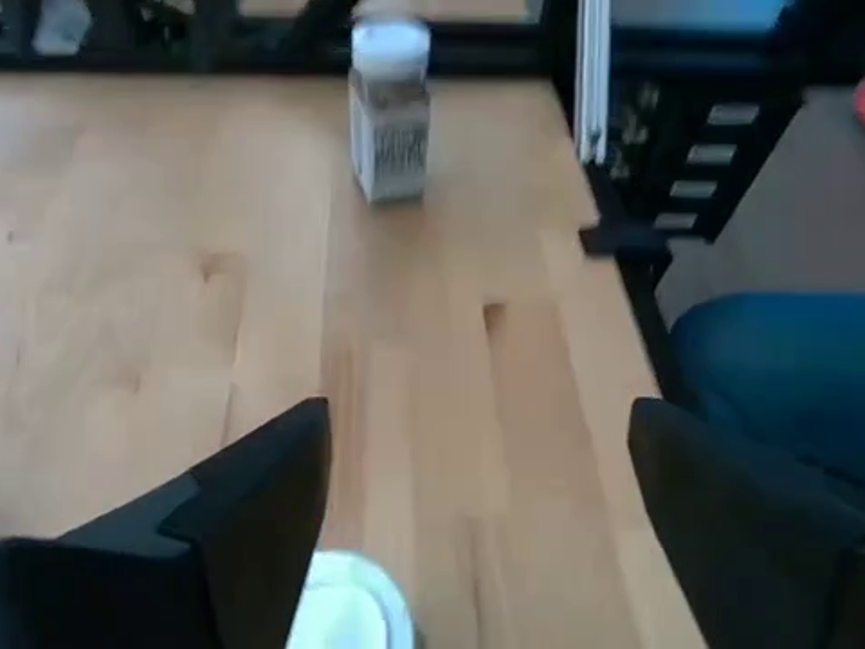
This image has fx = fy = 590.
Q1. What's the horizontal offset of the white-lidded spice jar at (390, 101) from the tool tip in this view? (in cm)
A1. 3.2 cm to the left

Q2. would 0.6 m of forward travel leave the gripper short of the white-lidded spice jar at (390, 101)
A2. no

